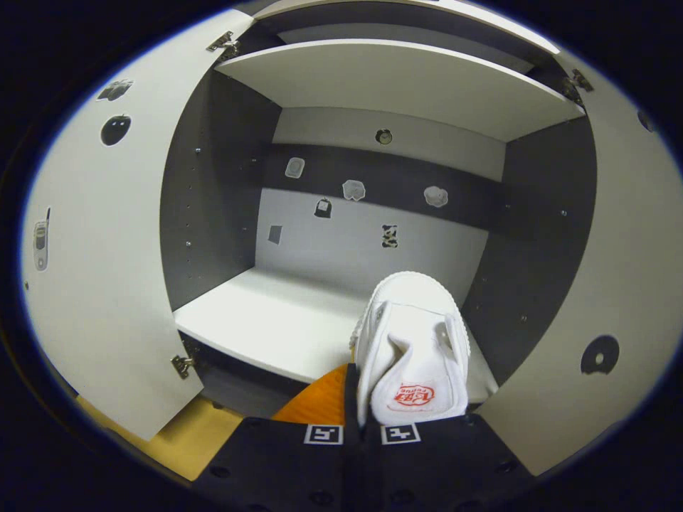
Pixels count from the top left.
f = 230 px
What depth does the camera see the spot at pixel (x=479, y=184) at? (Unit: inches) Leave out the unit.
14.1
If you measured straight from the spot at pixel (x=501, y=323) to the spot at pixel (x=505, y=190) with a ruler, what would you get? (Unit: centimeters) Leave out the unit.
27.0
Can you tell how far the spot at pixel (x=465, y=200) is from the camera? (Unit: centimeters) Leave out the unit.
37.4
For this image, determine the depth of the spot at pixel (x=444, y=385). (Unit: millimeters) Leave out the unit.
90
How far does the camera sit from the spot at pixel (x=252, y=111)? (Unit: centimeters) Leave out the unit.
32.4
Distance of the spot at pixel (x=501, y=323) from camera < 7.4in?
No.
